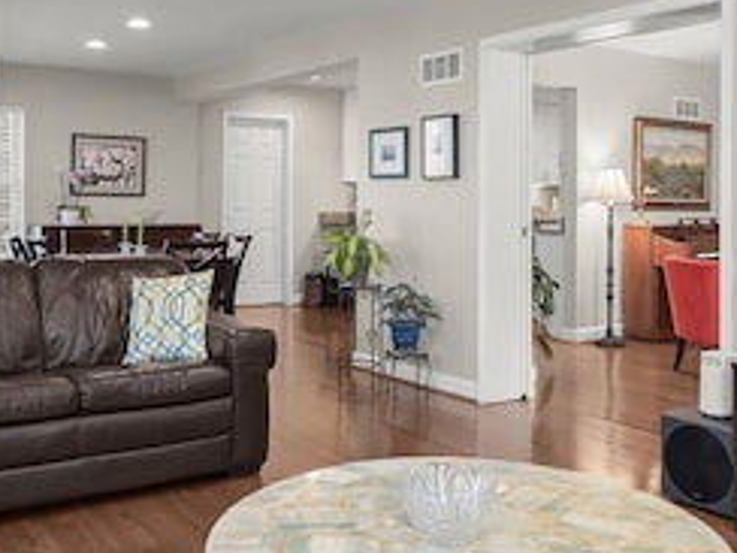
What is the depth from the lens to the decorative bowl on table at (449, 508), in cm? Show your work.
Edges: (404, 501), (492, 501)
Physical size across the line of sight ≈ 18.7 cm
Size in the image = 492 - 404 = 88 px
Focal length ≈ 920 px
Distance = focal length × physical size / size in the image = 920 × 18.7 / 88 = 195.5 cm
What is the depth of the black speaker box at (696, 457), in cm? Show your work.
Edges: (696, 411), (696, 508)
Physical size across the line of sight ≈ 36.2 cm
Size in the image = 508 - 411 = 97 px
Distance = focal length × physical size / size in the image = 920 × 36.2 / 97 = 343.3 cm
